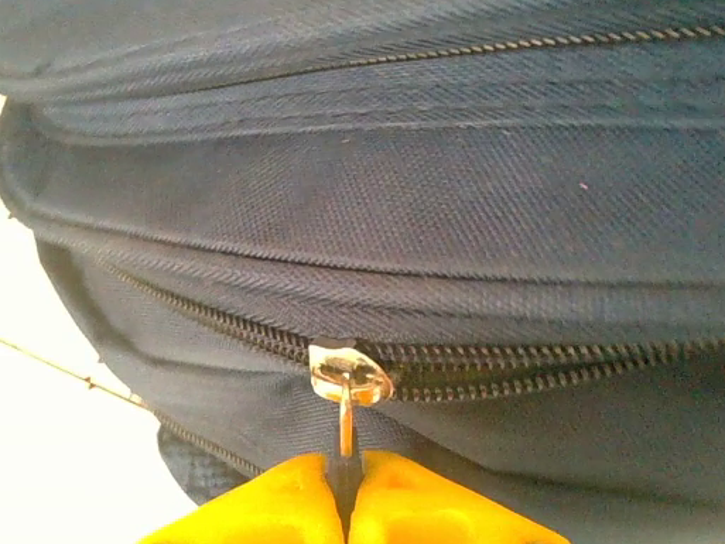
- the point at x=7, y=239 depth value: 0.305 m.
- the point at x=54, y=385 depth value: 0.273 m.
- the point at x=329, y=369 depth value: 0.093 m.
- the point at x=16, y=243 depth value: 0.302 m.
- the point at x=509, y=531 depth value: 0.066 m.
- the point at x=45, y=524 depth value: 0.257 m.
